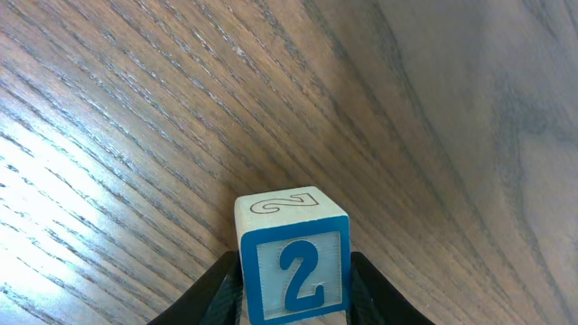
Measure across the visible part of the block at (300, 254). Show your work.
True span ≈ 3.0 cm
Edge pixels: (241, 263), (349, 247)
Span in the image = √((349 - 241)² + (263 - 247)²) = 109 px
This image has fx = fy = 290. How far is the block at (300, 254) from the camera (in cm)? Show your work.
Depth = focal length × true span / span in the image = 290 × 3.0 / 109 = 8.0 cm
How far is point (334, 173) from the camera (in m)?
0.111
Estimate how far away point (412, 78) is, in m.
0.113
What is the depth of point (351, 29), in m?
0.103
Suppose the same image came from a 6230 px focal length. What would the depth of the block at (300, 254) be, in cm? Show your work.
Depth = focal length × true span / span in the image = 6230 × 3.0 / 109 = 171.5 cm
